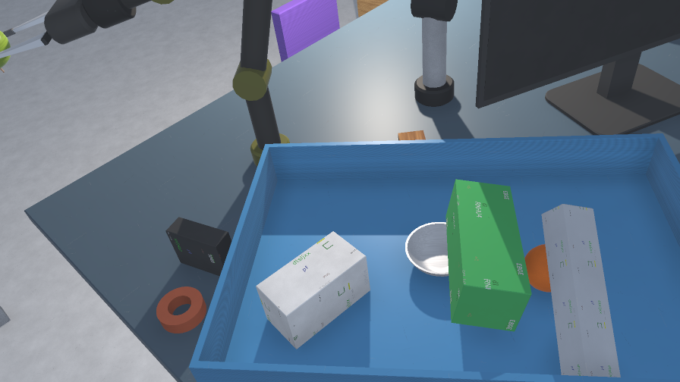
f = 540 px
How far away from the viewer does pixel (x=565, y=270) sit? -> 606 mm.
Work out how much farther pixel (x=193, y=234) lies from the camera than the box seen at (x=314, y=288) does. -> 99 mm.
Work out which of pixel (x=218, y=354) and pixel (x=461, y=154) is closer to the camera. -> Pixel (x=218, y=354).
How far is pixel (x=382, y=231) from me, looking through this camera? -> 808 mm.
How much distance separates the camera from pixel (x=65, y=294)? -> 1732 mm.
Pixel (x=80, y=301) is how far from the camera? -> 1704 mm.
